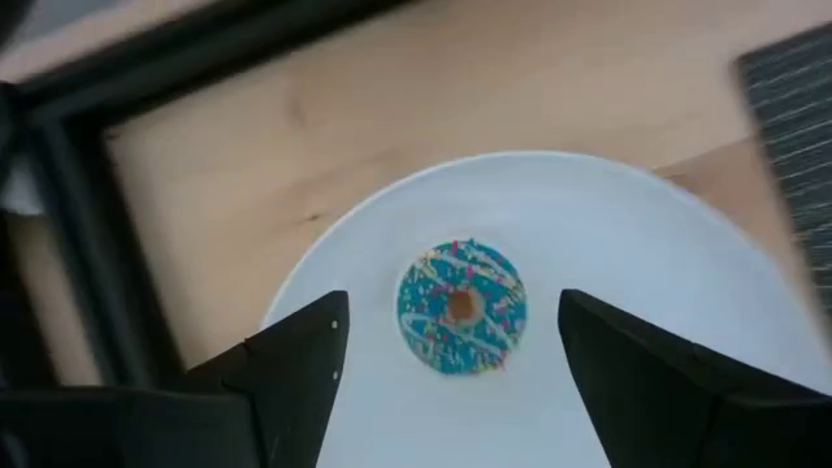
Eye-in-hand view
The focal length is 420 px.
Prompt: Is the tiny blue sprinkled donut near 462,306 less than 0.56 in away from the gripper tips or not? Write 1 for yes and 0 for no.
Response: 0

